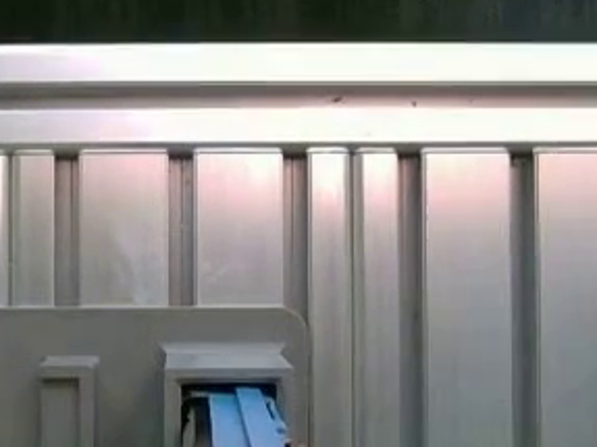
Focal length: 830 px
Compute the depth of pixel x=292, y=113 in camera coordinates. 29.1 centimetres
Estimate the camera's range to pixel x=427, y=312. 29.4 centimetres
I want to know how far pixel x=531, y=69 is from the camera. 30.2 centimetres
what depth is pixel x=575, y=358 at 30.0 centimetres
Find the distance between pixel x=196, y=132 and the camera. 28.6 centimetres
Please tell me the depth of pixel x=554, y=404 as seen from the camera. 29.9 centimetres
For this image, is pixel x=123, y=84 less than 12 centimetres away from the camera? nope
